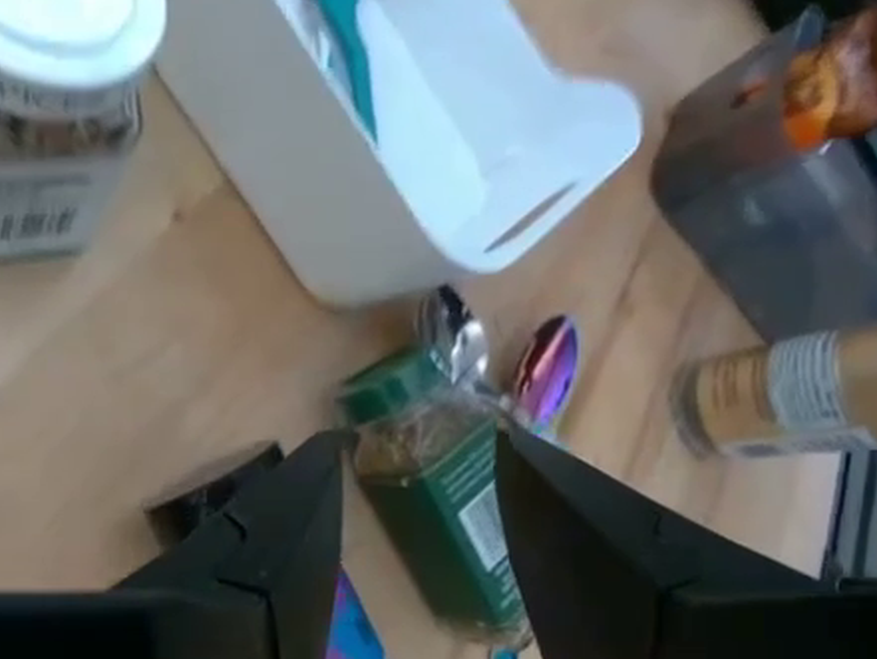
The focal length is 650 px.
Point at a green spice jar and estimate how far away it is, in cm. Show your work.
Position in the image: (426, 429)
Endpoints: (400, 350), (472, 638)
Size in pixels = sqrt((472 - 400)^2 + (638 - 350)^2) = 297 px
Real size: about 10.7 cm
Depth = focal length * real size / size in pixels = 650 * 10.7 / 297 = 23.4 cm
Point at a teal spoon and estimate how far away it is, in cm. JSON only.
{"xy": [339, 10], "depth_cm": 27.7}
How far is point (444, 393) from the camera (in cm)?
22.7
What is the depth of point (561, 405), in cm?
31.5
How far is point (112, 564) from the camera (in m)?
0.196
